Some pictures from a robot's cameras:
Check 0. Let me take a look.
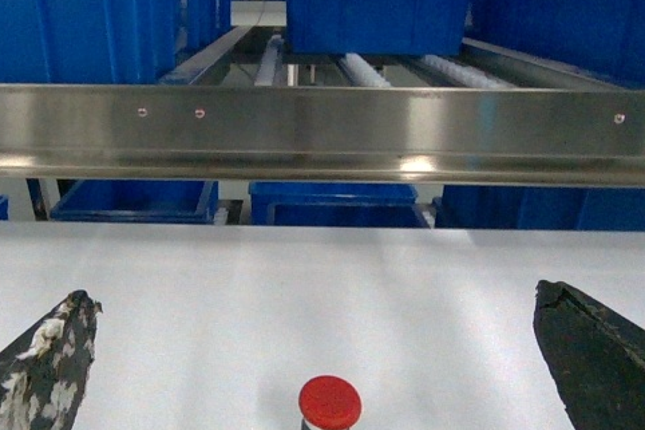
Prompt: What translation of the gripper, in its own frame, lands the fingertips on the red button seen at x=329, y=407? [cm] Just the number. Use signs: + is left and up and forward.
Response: -2.7, -21.2, 13.6

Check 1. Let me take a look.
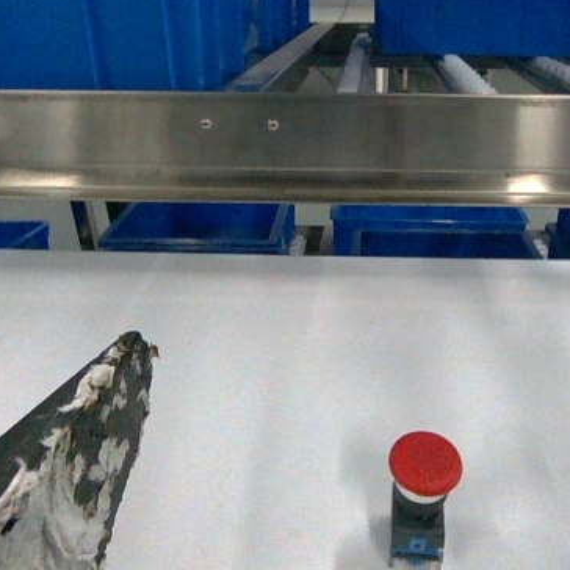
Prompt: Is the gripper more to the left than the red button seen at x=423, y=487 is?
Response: yes

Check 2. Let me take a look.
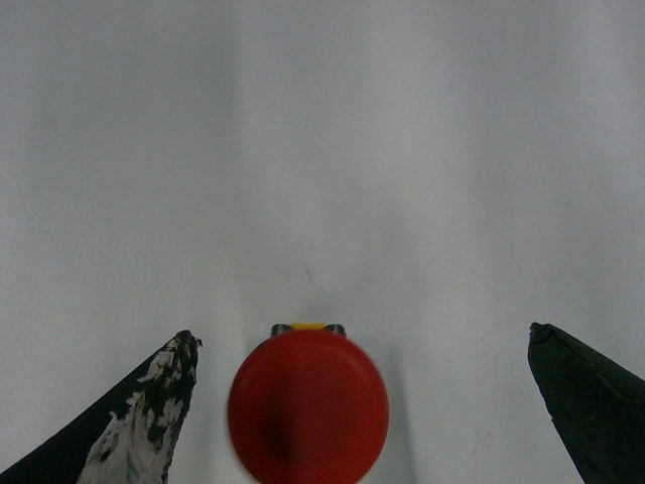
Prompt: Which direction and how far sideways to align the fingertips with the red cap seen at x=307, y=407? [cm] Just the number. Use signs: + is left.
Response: 1.4

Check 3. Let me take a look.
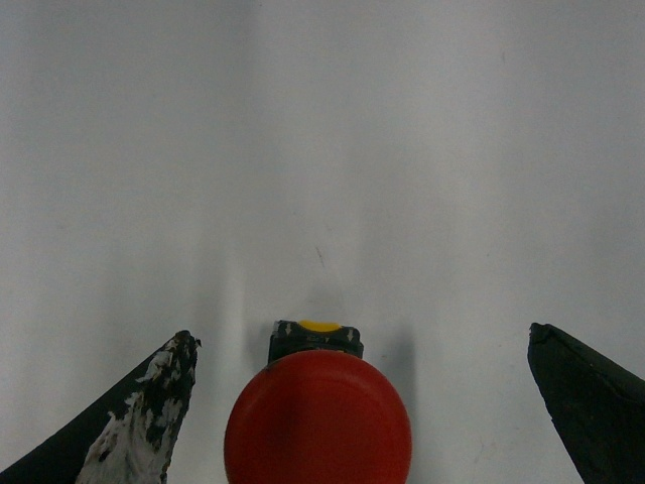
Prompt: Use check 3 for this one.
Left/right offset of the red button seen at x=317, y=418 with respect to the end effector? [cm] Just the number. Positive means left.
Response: 1.2

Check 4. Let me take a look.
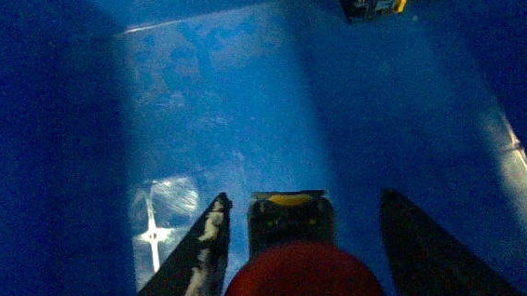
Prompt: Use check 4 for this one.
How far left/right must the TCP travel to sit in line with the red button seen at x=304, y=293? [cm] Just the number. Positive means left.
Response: 0.3

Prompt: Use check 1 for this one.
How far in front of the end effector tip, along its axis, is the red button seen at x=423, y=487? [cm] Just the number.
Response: 12.6

